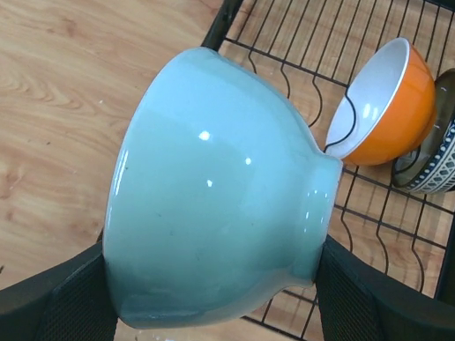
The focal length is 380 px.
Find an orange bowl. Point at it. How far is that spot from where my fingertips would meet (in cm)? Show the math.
Where the fingertips would meet: at (221, 239), depth ≈ 14.9 cm
Orange bowl: at (384, 117), depth ≈ 28.3 cm
Forward = object depth − fingertip depth = 28.3 − 14.9 = 13.4 cm
Right of the fingertips ≈ 11.6 cm
Down from the fingertips ≈ -7.3 cm
Straight-line distance = √(forward² + right² + down²) = √(13.4² + 11.6² + (-7.3)²) = 19.2 cm
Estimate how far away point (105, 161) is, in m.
0.369
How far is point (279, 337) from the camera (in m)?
0.337
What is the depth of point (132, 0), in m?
0.425
